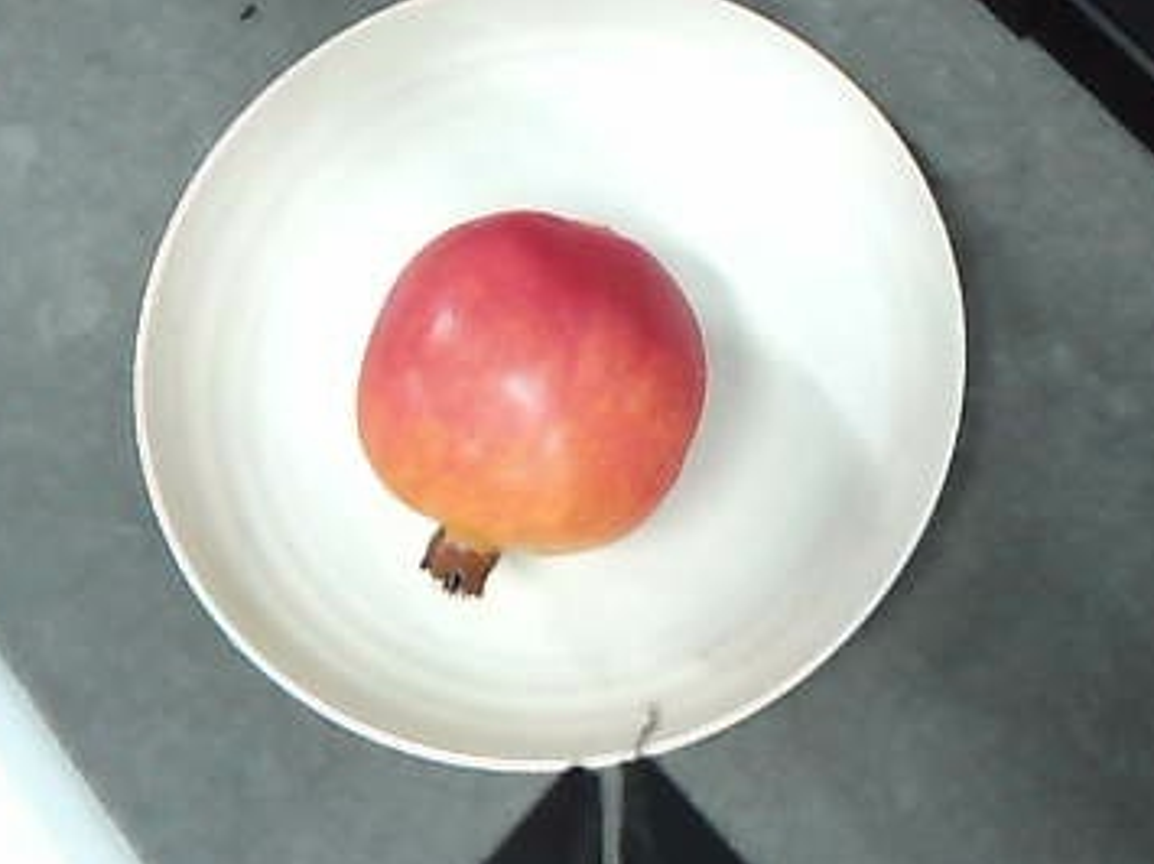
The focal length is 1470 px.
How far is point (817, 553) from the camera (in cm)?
35.3
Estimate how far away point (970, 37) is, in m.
0.39
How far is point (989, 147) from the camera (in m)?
0.39
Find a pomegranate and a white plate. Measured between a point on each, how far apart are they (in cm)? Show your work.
Pomegranate: at (531, 365), depth ≈ 30.1 cm
White plate: at (632, 105), depth ≈ 38.9 cm
Gap across the image ≈ 7.8 cm
Depth gap = 38.9 − 30.1 = 8.8 cm
Total distance = √(gap across the image² + depth gap²) = √(7.8² + 8.8²) = 11.8 cm
